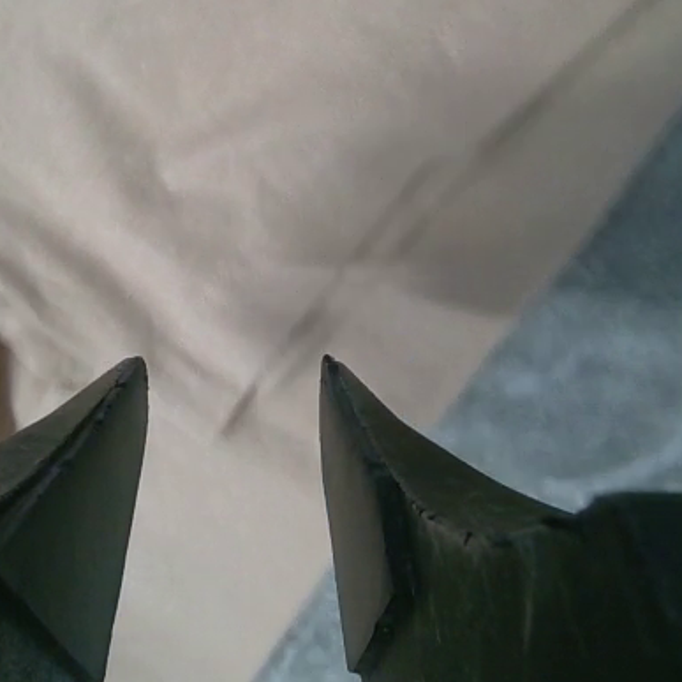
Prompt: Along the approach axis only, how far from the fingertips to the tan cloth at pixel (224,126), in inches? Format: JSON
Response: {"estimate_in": 2.4}

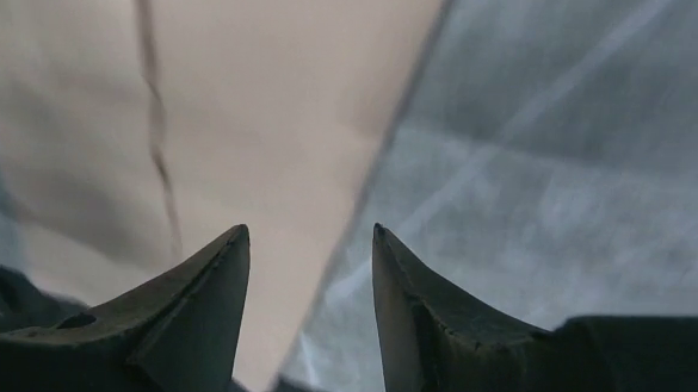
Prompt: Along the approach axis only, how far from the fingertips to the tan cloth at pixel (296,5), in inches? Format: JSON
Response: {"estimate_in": 2.9}

